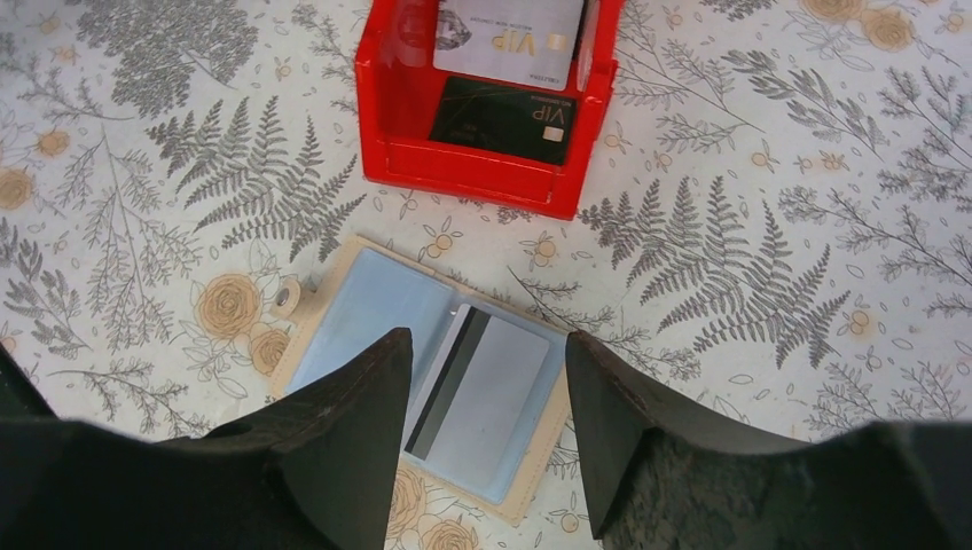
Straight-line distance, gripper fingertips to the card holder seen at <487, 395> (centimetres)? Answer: 12.7
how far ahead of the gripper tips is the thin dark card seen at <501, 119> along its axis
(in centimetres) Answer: 19.4
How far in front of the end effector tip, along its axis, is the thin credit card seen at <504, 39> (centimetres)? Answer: 22.7
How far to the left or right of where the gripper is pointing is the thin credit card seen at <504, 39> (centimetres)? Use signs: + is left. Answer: -0.9
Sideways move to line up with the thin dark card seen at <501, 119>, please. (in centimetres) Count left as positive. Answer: -0.7
